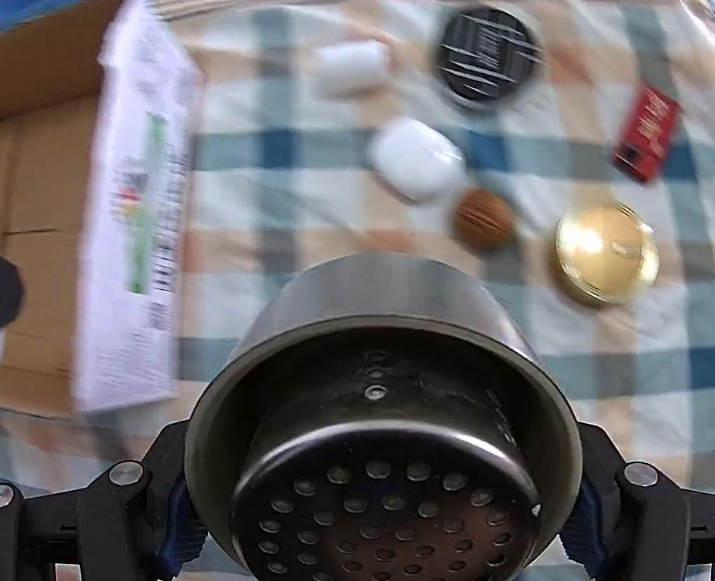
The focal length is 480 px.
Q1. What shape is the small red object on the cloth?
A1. Flat and rectangular

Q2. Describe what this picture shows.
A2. A gripper holds metal kitchenware over a checked cloth with several small objects scattered on it and an open cardboard box to the left.

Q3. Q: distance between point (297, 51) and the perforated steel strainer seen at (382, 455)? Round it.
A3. 33 centimetres

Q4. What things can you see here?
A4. Metal kitchenware, gripper, cardboard box, checked cloth, gold lid or tin, black disc, red packet, brown ball-like item, white items

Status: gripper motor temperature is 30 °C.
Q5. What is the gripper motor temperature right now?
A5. 30 °C

